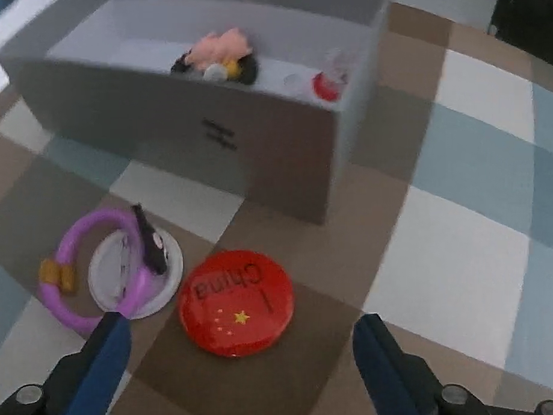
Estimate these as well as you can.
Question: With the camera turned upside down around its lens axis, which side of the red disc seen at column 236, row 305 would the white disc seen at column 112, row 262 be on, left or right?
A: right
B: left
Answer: A

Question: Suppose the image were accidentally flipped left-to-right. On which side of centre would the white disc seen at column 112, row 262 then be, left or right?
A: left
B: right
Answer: B

